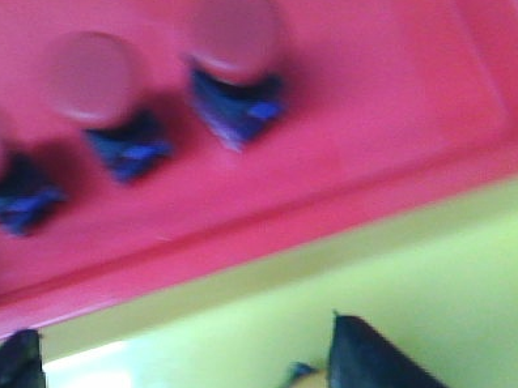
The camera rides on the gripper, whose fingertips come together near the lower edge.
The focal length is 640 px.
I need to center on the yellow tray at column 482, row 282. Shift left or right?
Looks like right.

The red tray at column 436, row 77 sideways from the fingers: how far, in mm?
It comes to 126 mm to the right.

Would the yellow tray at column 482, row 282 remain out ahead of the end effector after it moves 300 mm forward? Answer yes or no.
no

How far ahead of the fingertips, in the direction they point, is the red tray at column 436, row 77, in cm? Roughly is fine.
Around 22 cm to go.

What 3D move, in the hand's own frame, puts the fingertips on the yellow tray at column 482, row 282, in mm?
You'd move 135 mm to the right, 68 mm down and 160 mm forward.

